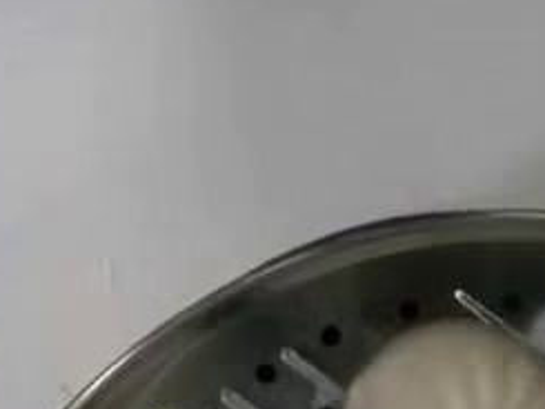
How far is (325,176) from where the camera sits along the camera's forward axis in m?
0.393

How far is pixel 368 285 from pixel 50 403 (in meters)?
0.232

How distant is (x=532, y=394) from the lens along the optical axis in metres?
0.228

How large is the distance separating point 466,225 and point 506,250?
0.069 metres

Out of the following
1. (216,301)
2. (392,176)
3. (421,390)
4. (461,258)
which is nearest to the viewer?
(216,301)

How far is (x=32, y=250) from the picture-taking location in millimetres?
407

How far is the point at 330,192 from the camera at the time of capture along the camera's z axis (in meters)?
0.393

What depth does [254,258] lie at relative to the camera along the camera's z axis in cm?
39.6

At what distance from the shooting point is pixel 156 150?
40.2 centimetres

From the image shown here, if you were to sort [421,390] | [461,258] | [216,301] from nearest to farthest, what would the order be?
[216,301] → [421,390] → [461,258]

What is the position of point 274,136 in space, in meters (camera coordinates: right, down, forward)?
(0.003, -0.035, 0.397)

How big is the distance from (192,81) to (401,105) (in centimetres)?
10.8

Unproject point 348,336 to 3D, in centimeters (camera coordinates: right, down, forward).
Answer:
(2.5, 4.4, 24.2)

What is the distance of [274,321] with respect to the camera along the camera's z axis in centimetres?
24.0

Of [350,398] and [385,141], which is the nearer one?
[350,398]

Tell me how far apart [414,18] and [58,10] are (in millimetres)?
180

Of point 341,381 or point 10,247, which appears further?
point 10,247

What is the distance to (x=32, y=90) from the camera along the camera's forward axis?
409 mm

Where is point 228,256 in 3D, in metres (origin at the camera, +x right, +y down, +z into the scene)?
(-0.022, 0.028, 0.397)

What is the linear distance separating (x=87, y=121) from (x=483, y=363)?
10.25 inches

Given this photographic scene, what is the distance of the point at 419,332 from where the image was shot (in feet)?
0.766

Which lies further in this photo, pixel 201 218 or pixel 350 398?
pixel 201 218

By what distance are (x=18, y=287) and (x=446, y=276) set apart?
0.822 feet
